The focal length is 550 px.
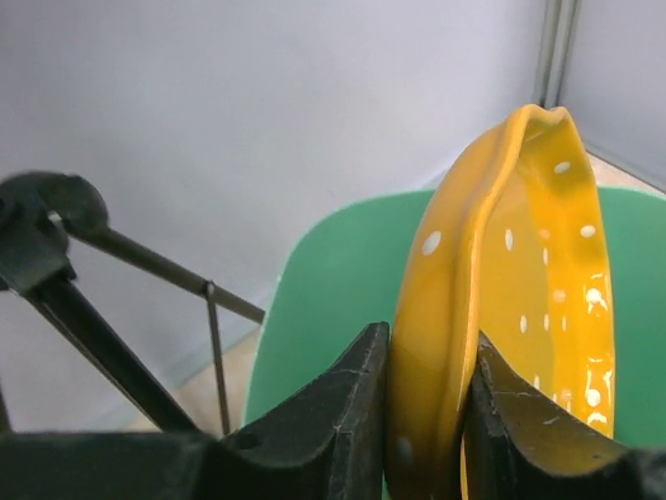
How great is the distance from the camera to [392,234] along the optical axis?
0.30 m

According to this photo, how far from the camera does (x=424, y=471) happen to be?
0.357 ft

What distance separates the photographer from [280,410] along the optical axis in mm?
90

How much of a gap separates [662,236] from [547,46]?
49.6 centimetres

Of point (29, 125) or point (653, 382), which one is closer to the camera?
point (653, 382)

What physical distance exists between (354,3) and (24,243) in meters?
0.34

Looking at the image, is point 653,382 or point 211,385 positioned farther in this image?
point 211,385

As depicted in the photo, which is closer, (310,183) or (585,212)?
(585,212)

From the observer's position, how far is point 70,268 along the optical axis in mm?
234

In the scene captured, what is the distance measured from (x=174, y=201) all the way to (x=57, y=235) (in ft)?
0.77

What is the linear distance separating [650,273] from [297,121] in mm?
329

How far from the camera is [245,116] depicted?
0.46 m

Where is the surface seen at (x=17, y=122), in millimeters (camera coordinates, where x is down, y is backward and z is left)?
(-77, -367, 188)

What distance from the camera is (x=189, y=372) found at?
1.734 ft

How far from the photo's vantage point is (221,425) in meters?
0.48

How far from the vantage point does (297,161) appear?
0.52m

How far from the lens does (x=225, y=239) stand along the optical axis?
0.52 m

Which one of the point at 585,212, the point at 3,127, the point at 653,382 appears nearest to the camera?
the point at 585,212

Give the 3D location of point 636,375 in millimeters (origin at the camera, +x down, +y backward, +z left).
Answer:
(69, -276, -166)

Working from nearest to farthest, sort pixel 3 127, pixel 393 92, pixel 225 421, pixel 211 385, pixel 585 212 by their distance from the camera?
pixel 585 212
pixel 3 127
pixel 225 421
pixel 211 385
pixel 393 92

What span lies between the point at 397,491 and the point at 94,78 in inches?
13.80

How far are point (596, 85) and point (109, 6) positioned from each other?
559mm

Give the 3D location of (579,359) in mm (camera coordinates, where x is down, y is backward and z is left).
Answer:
(49, -232, -111)
